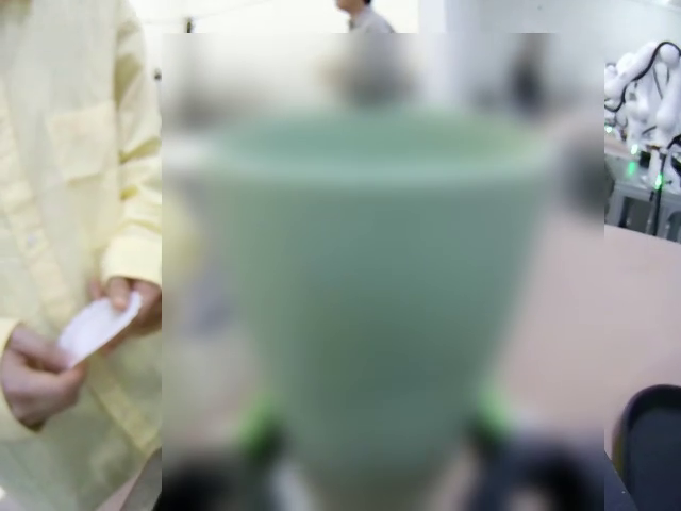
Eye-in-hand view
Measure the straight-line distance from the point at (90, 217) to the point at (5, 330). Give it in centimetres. Approximately 14.0 cm.
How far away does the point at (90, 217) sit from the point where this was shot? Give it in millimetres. Approximately 320 mm.
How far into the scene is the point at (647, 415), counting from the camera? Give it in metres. Approximately 0.212 m.
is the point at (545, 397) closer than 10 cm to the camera No.
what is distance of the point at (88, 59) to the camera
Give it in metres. Approximately 0.299 m.
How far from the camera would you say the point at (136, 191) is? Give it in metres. Approximately 0.403 m.
